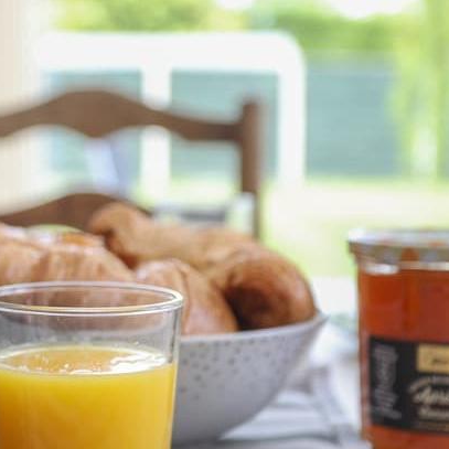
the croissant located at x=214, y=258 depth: 98.6 cm
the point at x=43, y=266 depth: 94.5 cm
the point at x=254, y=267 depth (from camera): 96.4 cm
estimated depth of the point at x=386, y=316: 91.5 cm
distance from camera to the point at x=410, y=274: 90.8 cm
